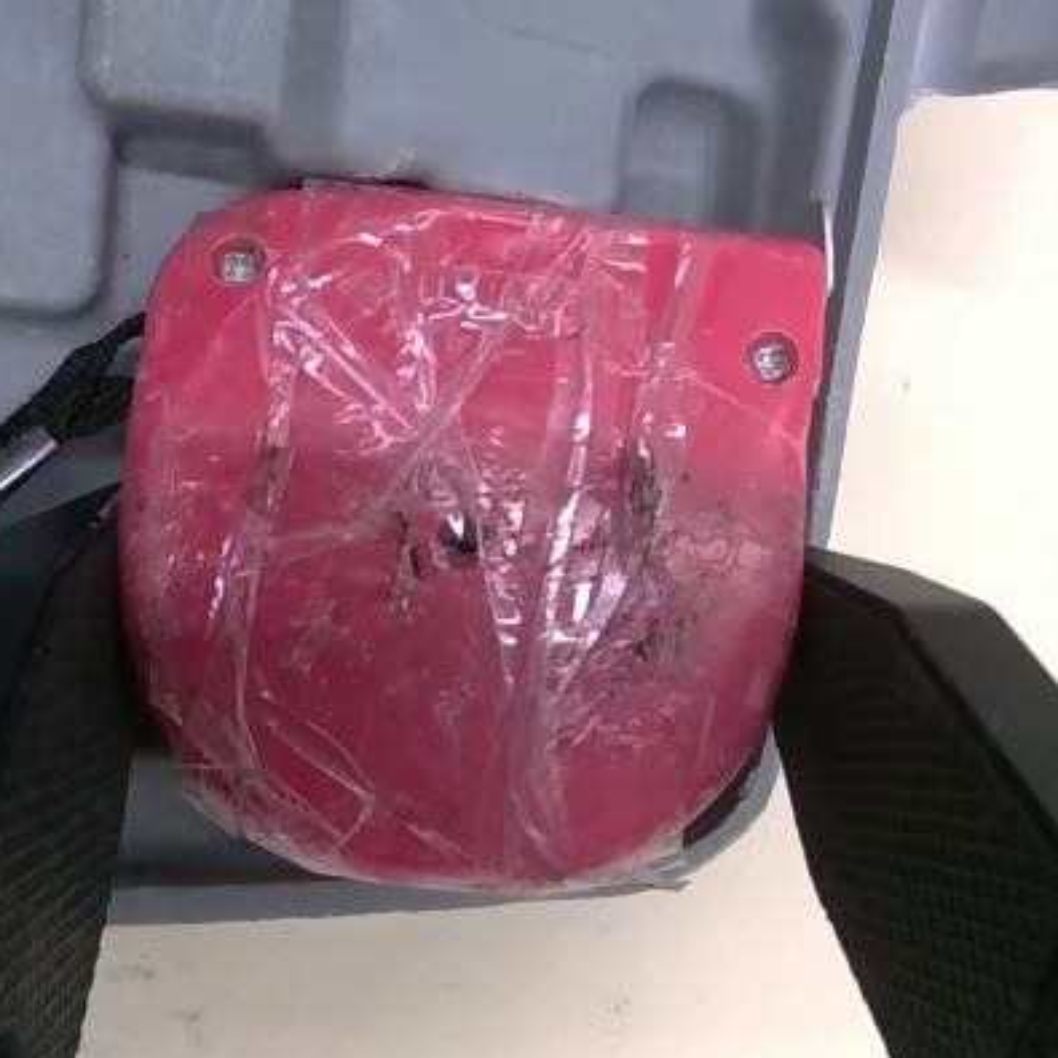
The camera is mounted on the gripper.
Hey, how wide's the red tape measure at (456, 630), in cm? 5.6
